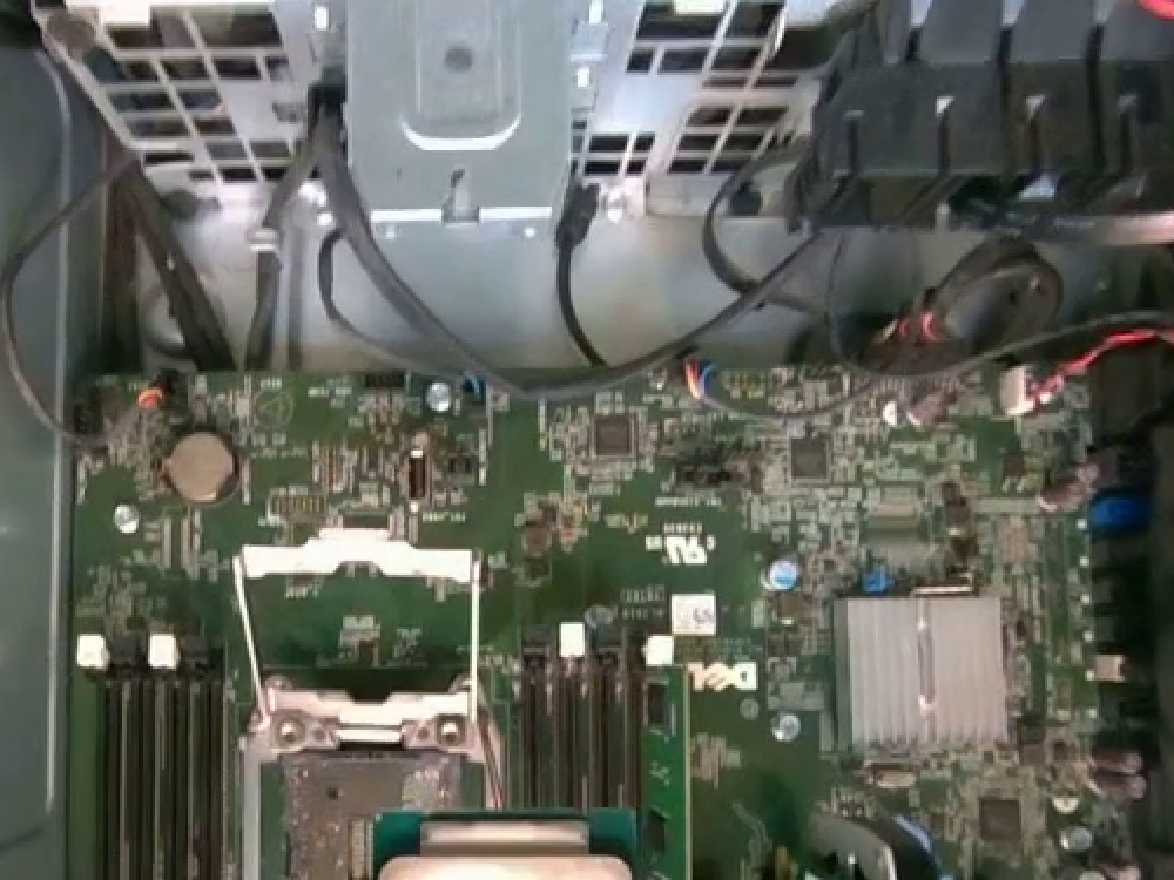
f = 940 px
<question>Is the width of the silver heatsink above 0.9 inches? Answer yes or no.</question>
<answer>Yes</answer>
